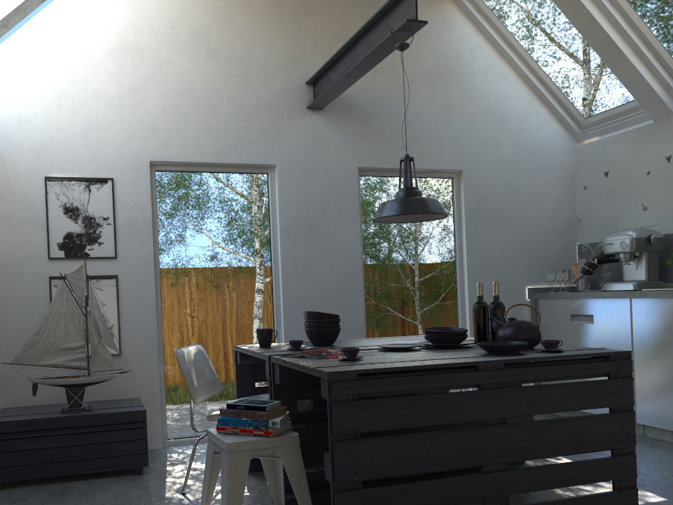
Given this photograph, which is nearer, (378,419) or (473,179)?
(378,419)

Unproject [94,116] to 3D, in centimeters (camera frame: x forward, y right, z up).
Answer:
(432, -173, 98)

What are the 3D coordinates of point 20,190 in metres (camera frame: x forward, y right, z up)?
(4.08, -2.19, 0.44)

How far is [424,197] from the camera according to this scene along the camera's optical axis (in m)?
3.51

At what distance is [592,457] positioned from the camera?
4074 mm

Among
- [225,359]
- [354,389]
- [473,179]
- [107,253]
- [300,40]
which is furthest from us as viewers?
[473,179]

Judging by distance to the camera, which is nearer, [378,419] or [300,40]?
[378,419]

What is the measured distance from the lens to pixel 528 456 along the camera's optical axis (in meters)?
2.71

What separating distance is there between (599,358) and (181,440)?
9.61 feet

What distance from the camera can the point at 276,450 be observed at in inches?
100

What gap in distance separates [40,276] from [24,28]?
1.74 meters

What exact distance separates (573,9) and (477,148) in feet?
4.04

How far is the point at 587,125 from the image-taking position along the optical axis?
5.86 metres

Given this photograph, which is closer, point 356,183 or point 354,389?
point 354,389

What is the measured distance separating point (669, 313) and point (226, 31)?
3.73m

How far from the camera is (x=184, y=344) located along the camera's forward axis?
452cm

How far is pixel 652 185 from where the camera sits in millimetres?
5222

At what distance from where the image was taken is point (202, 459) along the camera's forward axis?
3997mm

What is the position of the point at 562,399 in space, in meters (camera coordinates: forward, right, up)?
(2.80, 0.98, -0.65)

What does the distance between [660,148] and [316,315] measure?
10.7 ft

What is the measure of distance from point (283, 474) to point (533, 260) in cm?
349

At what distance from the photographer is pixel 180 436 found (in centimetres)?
445

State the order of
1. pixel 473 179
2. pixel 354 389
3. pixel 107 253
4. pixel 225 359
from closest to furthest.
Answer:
1. pixel 354 389
2. pixel 107 253
3. pixel 225 359
4. pixel 473 179
